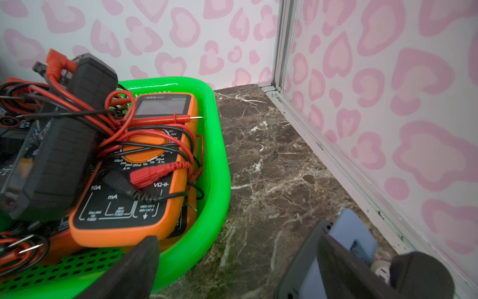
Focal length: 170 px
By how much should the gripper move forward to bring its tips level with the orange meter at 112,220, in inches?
about 0.8 inches
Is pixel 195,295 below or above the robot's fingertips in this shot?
below
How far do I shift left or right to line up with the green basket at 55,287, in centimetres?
left 10.0 centimetres
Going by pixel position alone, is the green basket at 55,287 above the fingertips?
no
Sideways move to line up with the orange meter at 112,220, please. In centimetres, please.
left 8.9 centimetres
